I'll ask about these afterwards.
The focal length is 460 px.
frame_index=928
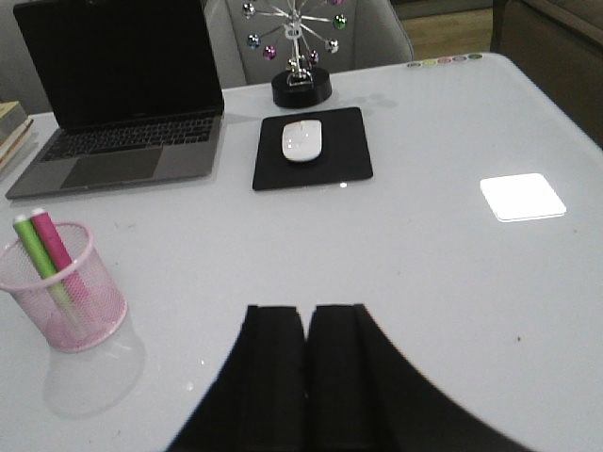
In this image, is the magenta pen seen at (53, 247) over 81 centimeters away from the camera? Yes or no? no
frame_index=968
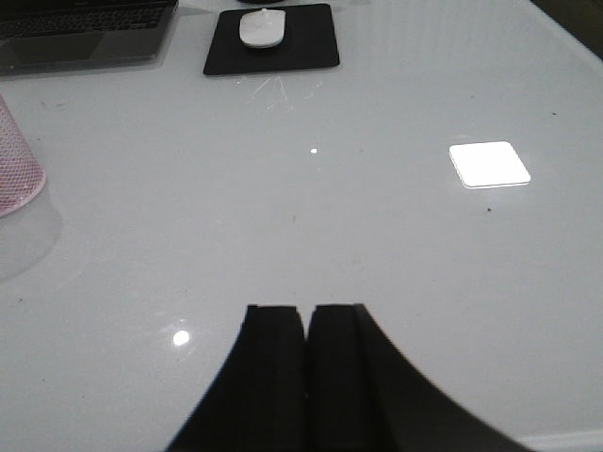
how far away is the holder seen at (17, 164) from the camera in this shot roughly 38.5 centimeters
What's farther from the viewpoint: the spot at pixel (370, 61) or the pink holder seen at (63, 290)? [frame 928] the spot at pixel (370, 61)
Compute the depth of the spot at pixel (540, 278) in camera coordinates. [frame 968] roughly 31.0 centimeters
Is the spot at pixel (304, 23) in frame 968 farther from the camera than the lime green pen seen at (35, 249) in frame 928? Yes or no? yes
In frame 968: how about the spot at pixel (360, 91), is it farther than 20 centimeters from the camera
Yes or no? yes
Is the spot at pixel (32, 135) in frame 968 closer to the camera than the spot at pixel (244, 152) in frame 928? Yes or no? yes
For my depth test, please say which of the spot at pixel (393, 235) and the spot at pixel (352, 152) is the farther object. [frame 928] the spot at pixel (352, 152)
